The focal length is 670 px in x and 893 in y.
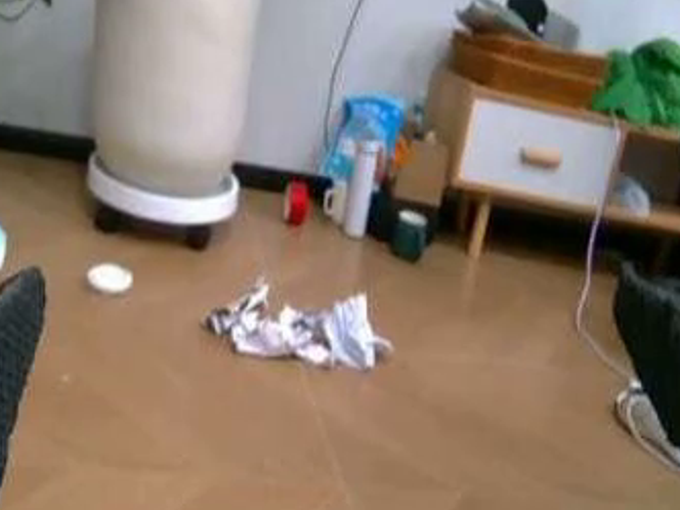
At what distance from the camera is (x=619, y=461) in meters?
1.29

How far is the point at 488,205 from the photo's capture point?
2.05m

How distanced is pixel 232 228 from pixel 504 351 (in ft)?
2.44

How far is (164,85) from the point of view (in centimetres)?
145.7

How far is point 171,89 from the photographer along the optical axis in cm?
146.1

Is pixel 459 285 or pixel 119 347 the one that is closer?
pixel 119 347

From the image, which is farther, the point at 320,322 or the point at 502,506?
the point at 320,322

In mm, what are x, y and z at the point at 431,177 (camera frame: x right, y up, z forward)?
(257, 167, 1953)

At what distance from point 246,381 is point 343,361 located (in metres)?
0.22

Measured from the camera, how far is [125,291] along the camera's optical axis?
133.4cm

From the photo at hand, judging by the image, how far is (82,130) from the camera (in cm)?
193.4

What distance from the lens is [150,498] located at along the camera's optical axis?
879 mm

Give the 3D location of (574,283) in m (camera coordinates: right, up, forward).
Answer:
(0.701, -0.066, 2.085)

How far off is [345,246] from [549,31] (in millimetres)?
752

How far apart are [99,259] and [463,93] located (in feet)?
3.60

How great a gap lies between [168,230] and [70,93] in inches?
21.21

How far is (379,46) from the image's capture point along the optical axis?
2118 millimetres

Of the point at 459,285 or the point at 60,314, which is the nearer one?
the point at 60,314

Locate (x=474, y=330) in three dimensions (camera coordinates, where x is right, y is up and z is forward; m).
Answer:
(0.314, -0.136, 1.615)

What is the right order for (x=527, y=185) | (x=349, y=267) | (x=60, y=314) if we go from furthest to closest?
(x=527, y=185) → (x=349, y=267) → (x=60, y=314)

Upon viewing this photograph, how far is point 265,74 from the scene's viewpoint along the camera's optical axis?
6.692ft

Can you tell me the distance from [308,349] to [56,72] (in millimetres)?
1116

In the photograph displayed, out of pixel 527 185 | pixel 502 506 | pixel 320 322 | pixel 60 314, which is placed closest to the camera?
pixel 502 506
